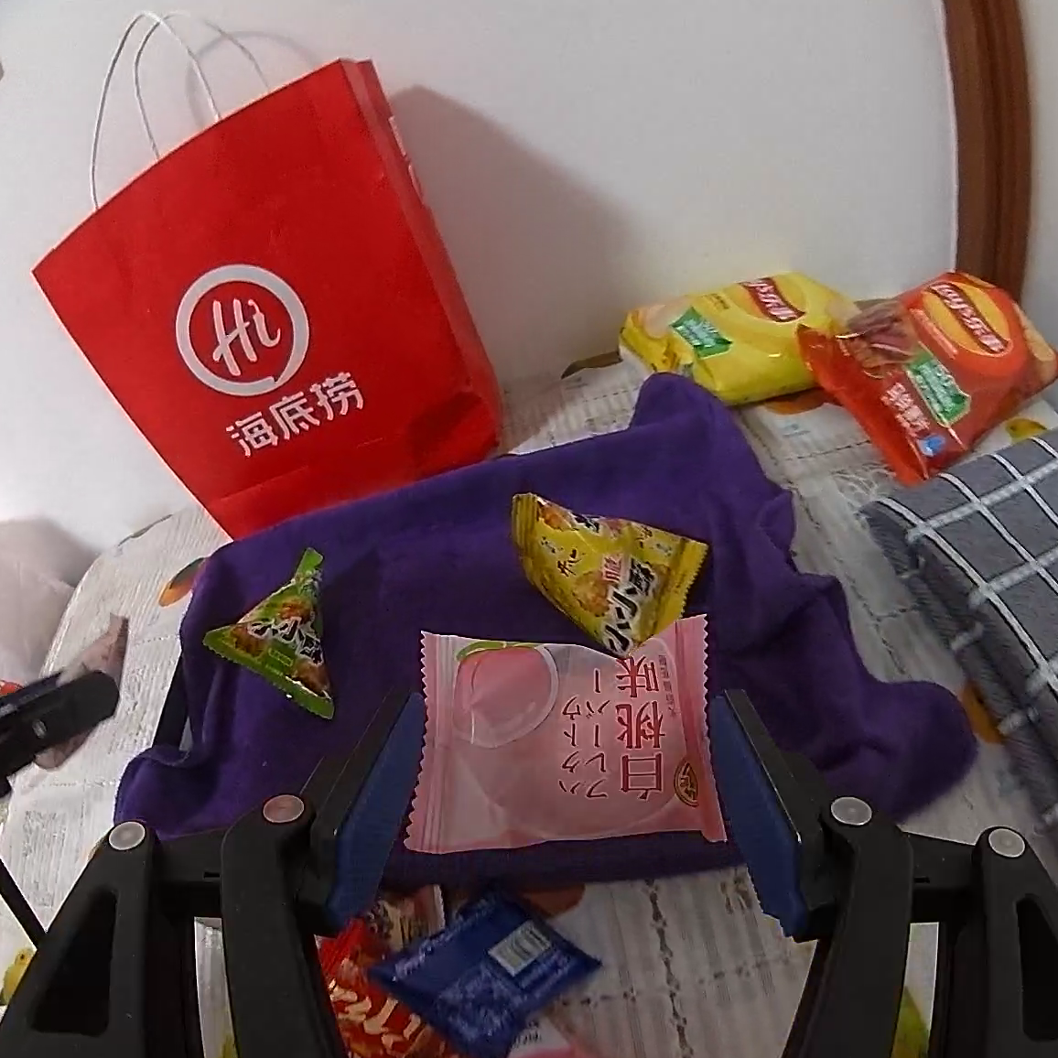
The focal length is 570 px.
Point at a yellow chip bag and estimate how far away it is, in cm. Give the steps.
Pixel: (620, 577)
Edges: (579, 625), (612, 518)
Apparent size = √((612 − 579)² + (625 − 518)²) = 112 px
True size ≈ 4.7 cm
Depth = focal length × true size / apparent size = 570 × 4.7 / 112 = 23.9 cm
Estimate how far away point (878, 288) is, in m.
0.424
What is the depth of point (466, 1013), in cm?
13.4
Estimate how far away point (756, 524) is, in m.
0.225
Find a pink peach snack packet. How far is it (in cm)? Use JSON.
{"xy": [544, 739], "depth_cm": 11.8}
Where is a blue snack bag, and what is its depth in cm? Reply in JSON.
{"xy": [482, 974], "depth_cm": 14.5}
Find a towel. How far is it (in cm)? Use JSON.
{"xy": [421, 556], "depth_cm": 31.6}
